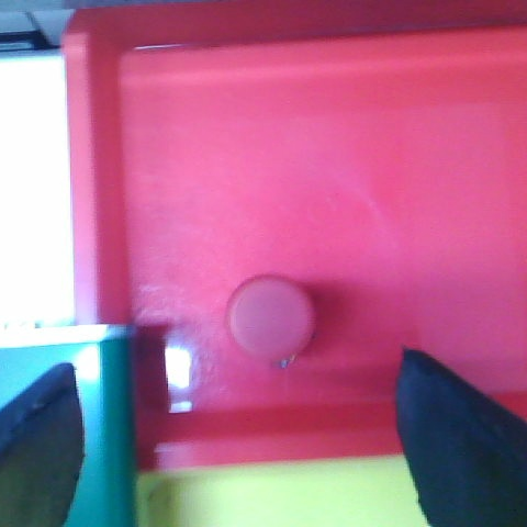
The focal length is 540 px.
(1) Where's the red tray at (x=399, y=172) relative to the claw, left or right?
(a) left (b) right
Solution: b
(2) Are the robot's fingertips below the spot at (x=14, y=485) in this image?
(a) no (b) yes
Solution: a
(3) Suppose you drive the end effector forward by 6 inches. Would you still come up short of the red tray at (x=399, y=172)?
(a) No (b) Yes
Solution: b
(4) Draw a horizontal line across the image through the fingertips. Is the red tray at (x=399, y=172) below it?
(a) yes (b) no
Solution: b
